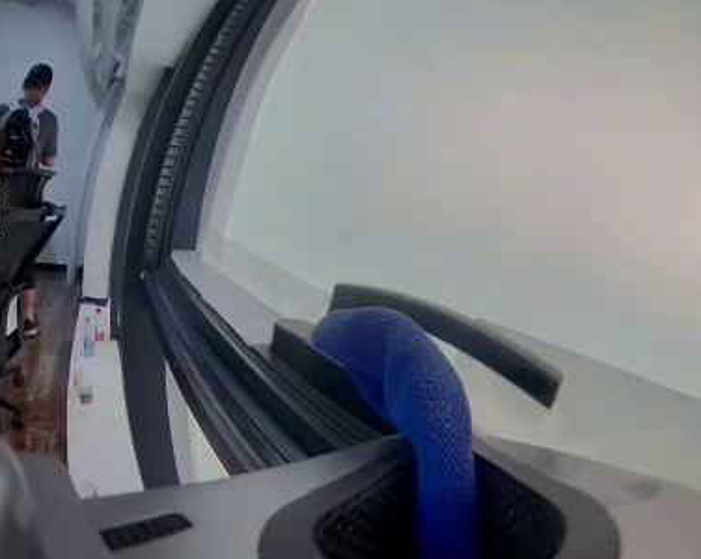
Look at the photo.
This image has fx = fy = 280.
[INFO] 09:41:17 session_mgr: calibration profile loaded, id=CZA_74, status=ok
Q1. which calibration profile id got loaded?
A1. CZA_74

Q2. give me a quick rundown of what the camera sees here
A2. A blue knit-covered finger sticks up in the foreground, near a dark curved bar and a large dark-framed pane. On the left there's a white ledge with bottles on it, some dark chairs, and a person with a backpack facing away. The floor over there is brown wood-look.

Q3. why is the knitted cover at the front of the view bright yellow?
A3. It's not yellow, it's blue.

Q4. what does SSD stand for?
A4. Solid-state drive

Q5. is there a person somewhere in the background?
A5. Yes, on the left side.

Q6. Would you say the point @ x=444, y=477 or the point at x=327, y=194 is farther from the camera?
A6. The point at x=327, y=194

